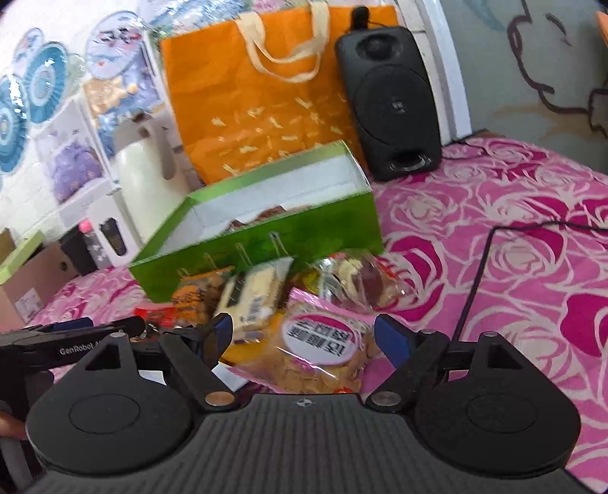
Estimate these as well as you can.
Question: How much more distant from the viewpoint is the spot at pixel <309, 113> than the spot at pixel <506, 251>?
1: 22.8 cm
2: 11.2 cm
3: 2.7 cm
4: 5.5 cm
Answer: 1

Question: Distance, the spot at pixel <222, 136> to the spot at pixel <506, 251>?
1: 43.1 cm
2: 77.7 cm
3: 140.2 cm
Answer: 1

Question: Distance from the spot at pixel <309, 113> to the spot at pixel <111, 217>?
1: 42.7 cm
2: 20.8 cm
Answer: 1

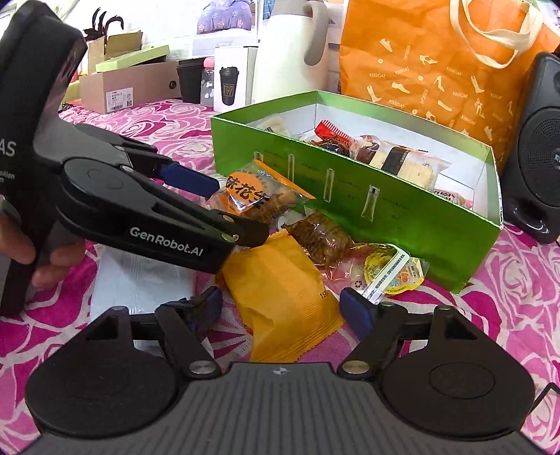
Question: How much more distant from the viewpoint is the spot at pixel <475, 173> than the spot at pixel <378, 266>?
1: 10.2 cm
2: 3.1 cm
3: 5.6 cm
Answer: 1

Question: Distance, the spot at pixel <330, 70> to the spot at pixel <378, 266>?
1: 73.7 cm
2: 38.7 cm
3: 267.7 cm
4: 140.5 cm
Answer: 2

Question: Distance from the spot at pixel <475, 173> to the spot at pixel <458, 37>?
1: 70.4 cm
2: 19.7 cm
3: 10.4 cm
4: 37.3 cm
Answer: 2

